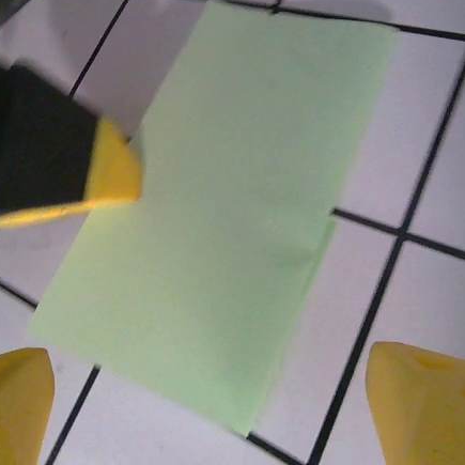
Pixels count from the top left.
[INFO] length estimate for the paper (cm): 20
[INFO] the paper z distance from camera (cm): 20
